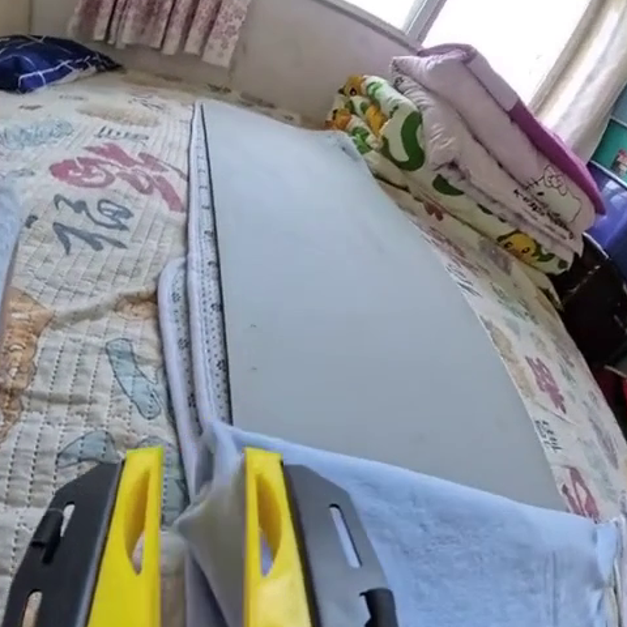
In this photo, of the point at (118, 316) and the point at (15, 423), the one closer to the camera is the point at (15, 423).
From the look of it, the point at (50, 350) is 9.8 in from the camera.
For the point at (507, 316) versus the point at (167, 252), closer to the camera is the point at (167, 252).
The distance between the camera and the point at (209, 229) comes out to 18.3 in.
